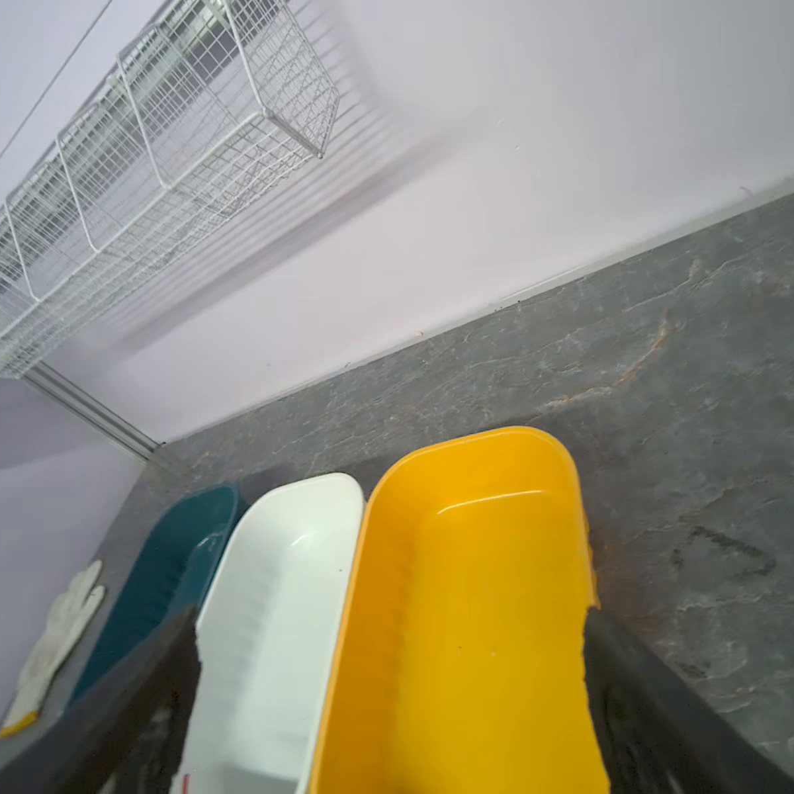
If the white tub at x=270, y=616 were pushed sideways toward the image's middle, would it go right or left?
Right
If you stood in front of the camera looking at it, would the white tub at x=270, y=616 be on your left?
No
